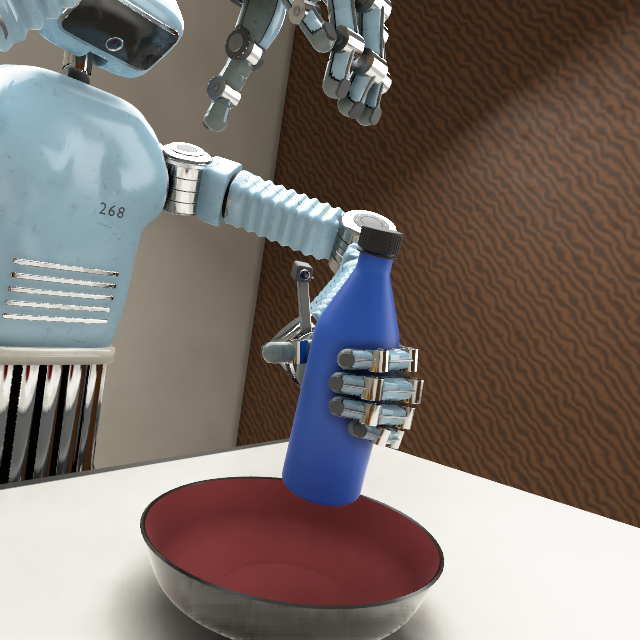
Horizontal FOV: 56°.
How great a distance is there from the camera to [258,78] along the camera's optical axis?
2580 millimetres

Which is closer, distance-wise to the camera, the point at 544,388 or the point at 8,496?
the point at 8,496

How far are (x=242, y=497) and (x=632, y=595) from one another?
0.398 metres

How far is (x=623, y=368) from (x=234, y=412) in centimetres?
164.4

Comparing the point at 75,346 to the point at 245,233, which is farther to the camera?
the point at 245,233

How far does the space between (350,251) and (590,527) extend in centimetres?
48.6

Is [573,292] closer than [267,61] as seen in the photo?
Yes

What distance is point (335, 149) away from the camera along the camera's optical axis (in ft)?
8.280

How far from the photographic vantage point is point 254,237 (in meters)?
2.699

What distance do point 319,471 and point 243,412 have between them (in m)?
2.355

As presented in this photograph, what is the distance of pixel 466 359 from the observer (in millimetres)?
2118

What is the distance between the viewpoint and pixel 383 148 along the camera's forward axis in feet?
7.800

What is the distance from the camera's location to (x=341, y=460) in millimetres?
461

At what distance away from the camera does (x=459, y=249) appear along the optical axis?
2157mm

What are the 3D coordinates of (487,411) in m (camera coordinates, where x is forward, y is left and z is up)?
(2.062, -0.577, -0.315)

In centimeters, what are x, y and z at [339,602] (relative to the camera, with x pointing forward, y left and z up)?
(48.4, -1.6, -22.8)

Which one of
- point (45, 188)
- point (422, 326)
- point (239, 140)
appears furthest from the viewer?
point (239, 140)

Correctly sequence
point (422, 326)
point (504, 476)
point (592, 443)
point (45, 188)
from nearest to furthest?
point (45, 188) → point (592, 443) → point (504, 476) → point (422, 326)

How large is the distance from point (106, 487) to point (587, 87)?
1903mm

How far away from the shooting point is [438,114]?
88.05 inches

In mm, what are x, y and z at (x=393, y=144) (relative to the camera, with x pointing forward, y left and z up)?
(2350, -289, 689)

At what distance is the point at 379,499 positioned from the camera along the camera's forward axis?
76.8 cm

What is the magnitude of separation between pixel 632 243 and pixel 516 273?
36.1cm
